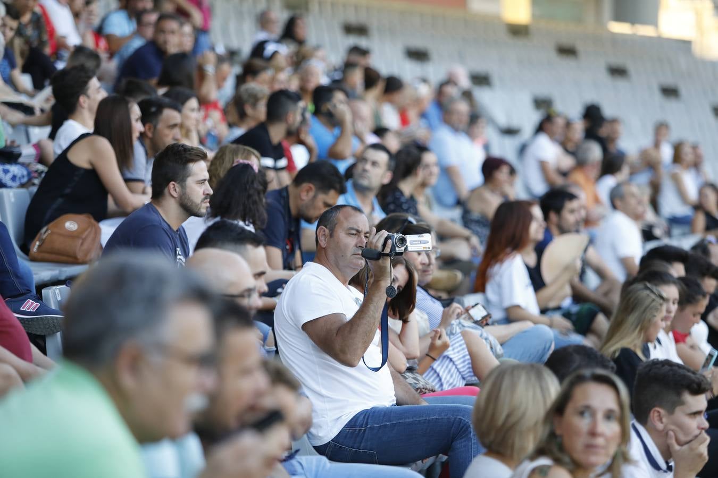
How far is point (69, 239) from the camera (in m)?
7.578
